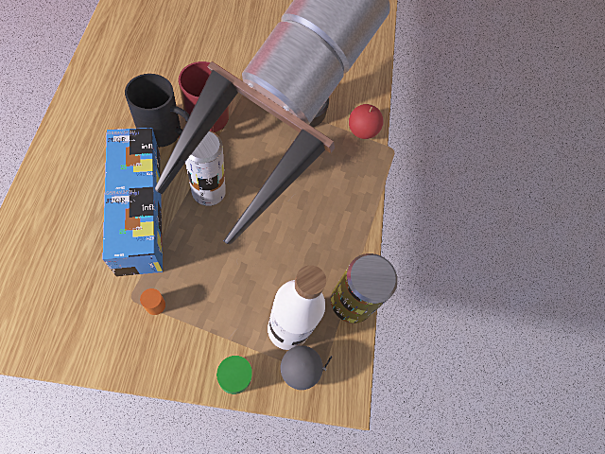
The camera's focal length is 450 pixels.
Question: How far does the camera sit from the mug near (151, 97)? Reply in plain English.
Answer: From the lens, the mug near (151, 97) is about 73.4 cm away.

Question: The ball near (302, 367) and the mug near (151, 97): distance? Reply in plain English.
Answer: Taking depth into account, the ball near (302, 367) and the mug near (151, 97) are 48.7 cm apart.

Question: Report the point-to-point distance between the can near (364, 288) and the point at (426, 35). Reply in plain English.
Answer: The straight-line distance between the can near (364, 288) and the point at (426, 35) is 196.9 cm.

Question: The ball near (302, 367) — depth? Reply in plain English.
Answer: The camera is separated from the ball near (302, 367) by 57.5 cm.

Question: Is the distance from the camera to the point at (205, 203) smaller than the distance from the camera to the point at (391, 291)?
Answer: Nope

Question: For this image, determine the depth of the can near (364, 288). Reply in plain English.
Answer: From where the picture was taken, the can near (364, 288) is about 56.0 cm away.

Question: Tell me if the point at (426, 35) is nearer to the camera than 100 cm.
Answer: Nope

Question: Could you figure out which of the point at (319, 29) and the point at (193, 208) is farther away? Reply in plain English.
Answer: As for the point at (319, 29) and the point at (193, 208), the farther away is the point at (193, 208).

